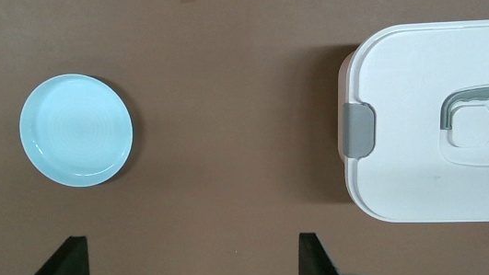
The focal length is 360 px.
- will need to grip the blue plate at (75, 123), how wide is it
Use meters. Round it.
- 0.19 metres
- What distance is the blue plate at (75, 123) from the camera at (meters)? Round it.
- 0.59 metres
